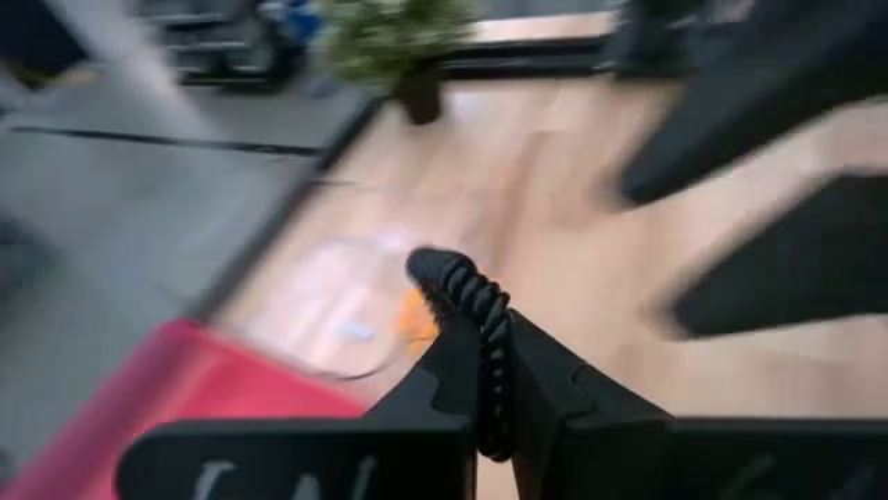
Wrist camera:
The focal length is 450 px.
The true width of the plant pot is 5.8 cm.
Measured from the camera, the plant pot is 57.0 cm away.
